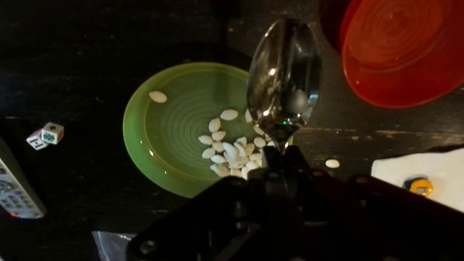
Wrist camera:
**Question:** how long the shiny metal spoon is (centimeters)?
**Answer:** 7.2 cm.

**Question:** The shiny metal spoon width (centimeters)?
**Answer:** 4.1 cm.

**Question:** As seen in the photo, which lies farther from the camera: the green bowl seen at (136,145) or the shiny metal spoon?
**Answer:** The green bowl.

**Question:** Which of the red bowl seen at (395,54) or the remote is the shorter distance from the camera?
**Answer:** The red bowl.

